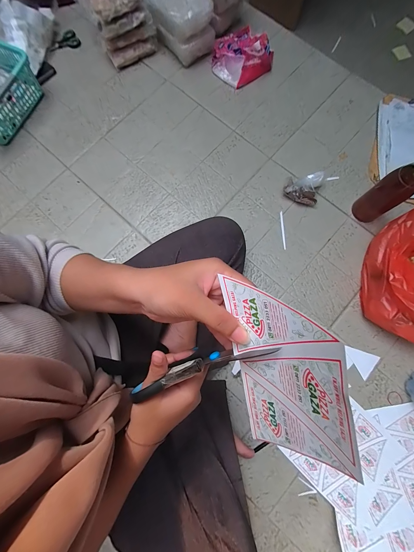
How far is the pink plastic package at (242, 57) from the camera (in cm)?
68.3
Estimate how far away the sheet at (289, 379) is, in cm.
15.9
